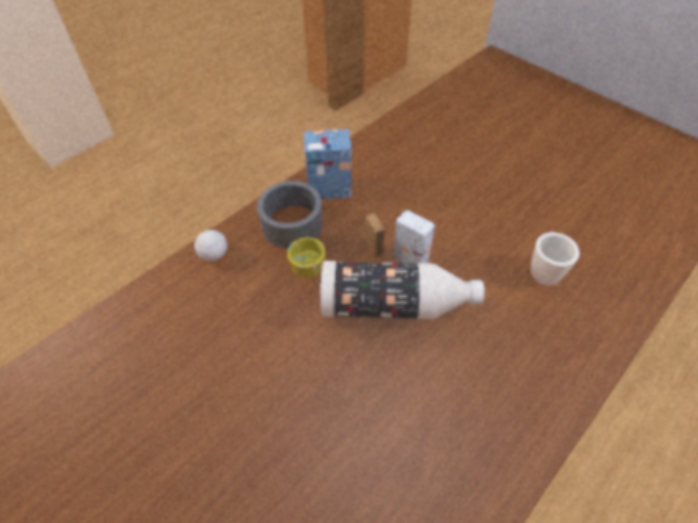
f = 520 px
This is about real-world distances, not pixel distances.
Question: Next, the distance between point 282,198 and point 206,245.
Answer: 13.9 centimetres

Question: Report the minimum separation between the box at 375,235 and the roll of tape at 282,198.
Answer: 6.8 centimetres

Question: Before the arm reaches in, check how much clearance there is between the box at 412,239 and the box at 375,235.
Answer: 1.5 centimetres

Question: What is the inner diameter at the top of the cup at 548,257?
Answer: 4.7 centimetres

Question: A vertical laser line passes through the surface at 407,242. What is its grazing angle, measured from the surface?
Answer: 0 degrees

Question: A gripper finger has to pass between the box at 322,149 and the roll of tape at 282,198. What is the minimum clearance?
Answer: 1.0 centimetres

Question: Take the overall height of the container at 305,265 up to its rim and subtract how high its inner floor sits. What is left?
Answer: 2.3 centimetres

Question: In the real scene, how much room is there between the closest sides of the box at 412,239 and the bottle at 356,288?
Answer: 1.7 centimetres

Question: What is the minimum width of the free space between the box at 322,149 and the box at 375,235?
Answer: 9.1 centimetres

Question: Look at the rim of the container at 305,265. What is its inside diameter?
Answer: 4.5 centimetres

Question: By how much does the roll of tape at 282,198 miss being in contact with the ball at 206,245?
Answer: 5.4 centimetres

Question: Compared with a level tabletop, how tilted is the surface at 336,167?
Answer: 90 degrees

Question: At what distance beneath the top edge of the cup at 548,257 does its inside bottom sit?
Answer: 5.3 centimetres

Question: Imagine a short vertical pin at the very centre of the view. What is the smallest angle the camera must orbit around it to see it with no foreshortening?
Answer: 54 degrees

